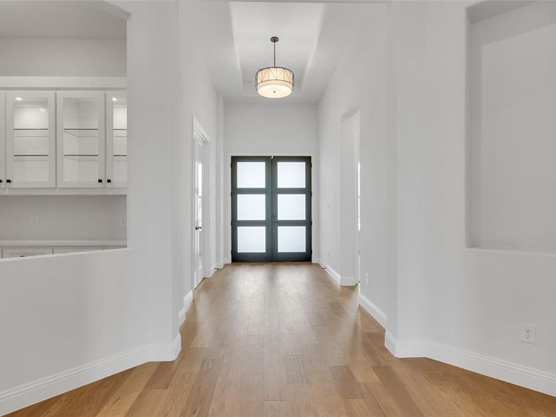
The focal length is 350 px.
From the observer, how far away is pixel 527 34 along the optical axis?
98.0 inches

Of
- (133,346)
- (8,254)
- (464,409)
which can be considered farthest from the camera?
(8,254)

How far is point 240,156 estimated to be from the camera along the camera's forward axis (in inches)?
293

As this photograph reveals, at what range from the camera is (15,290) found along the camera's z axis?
2.03 m

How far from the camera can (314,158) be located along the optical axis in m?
7.47

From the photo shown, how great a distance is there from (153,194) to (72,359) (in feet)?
4.00

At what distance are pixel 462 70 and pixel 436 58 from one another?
23 centimetres

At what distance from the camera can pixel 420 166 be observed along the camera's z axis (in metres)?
2.77

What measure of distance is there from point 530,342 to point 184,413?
2.22 meters

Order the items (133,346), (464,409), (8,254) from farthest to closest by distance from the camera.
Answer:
(8,254) → (133,346) → (464,409)

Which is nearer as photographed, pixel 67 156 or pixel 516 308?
pixel 516 308

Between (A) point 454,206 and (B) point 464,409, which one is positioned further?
(A) point 454,206

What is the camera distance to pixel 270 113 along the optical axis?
7432 mm

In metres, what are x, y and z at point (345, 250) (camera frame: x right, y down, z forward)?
(1.00, 0.63, 5.26)

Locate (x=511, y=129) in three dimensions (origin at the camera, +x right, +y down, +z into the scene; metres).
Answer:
(1.70, -0.57, 2.57)

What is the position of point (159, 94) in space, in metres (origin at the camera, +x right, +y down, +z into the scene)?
(-0.90, -0.86, 2.65)

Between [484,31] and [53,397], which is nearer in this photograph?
[53,397]

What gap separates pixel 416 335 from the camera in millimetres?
2772

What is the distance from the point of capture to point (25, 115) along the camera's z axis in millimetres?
3548

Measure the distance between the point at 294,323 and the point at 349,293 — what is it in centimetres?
152

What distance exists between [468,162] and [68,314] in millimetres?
2997

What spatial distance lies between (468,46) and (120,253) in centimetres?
299

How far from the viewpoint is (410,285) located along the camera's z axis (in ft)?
9.09
